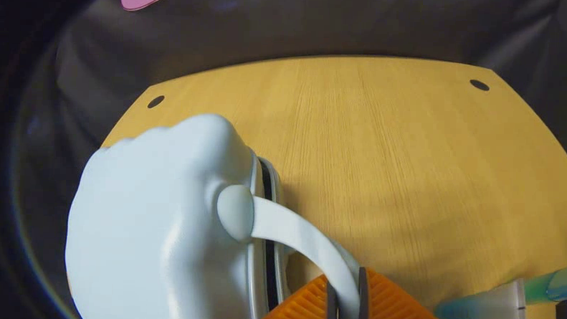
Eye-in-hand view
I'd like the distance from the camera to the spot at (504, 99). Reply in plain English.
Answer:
Around 363 mm.
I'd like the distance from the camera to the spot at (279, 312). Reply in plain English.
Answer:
Its depth is about 88 mm.
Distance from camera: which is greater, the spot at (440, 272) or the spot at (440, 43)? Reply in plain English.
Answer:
The spot at (440, 43) is further away.
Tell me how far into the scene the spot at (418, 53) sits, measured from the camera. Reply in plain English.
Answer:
Roughly 489 mm from the viewpoint.
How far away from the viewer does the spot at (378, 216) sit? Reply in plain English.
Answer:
Somewhere near 259 mm.
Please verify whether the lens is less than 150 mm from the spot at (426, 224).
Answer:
no
